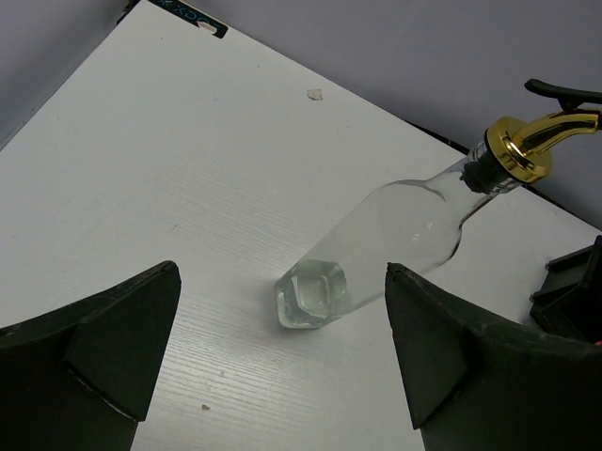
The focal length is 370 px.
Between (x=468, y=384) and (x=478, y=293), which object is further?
(x=478, y=293)

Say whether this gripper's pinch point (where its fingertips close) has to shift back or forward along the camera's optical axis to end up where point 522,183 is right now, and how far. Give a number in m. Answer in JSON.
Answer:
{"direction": "forward", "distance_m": 0.022}

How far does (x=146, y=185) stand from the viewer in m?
0.374

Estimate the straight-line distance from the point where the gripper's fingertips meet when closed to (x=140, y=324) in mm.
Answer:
57

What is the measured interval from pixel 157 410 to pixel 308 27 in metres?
0.525

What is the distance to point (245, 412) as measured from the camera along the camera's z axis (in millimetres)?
314

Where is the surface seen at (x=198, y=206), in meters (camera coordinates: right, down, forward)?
(-0.099, -0.024, 0.387)

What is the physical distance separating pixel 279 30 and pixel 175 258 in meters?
0.394

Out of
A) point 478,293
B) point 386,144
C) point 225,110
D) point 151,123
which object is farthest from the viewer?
point 386,144

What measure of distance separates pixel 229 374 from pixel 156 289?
225 millimetres

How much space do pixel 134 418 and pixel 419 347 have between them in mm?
87

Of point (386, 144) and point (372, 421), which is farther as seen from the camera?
point (386, 144)

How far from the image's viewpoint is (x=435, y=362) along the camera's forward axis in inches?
3.77

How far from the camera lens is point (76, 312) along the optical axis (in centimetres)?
9.1

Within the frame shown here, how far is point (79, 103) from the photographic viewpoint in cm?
38.5

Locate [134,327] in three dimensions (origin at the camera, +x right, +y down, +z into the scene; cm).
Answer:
(-4.7, 2.9, 10.8)

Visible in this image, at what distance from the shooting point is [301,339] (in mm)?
365

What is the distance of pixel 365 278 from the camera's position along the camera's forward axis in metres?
0.258

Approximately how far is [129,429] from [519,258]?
0.612 meters

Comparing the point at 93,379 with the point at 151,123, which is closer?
the point at 93,379

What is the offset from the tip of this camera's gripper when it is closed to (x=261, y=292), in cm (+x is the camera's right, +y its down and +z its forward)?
(-2.8, 4.7, 22.1)

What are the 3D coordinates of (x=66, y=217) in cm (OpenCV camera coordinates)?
(-20.4, -1.0, 32.8)

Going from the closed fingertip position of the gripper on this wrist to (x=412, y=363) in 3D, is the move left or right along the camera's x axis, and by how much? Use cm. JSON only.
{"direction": "right", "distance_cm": 4.2}

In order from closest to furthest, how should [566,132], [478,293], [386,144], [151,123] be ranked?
1. [566,132]
2. [151,123]
3. [478,293]
4. [386,144]

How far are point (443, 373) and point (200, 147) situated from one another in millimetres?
384

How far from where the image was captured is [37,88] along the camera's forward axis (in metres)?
0.394

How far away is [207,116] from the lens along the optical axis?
0.448 m
